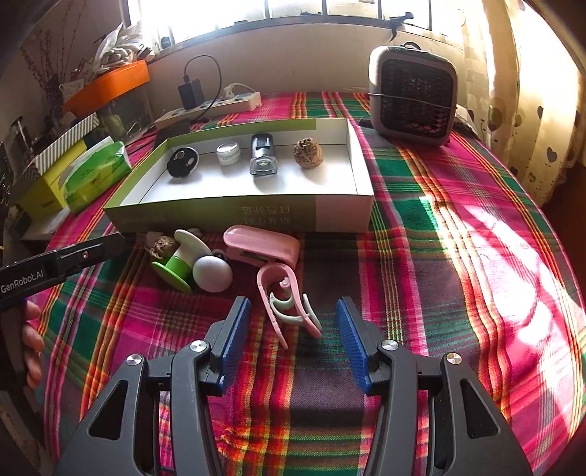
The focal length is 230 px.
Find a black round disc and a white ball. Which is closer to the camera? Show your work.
Black round disc: at (182, 162), depth: about 22.9 cm
White ball: at (212, 273), depth: about 12.8 cm
Comparison: 12.8 < 22.9
Closer to the camera: white ball
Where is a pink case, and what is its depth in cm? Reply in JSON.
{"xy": [262, 249], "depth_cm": 13.3}
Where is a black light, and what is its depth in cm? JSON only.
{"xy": [262, 158], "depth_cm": 20.5}
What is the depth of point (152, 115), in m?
0.51
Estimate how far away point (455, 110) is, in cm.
19.2
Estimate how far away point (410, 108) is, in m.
0.21
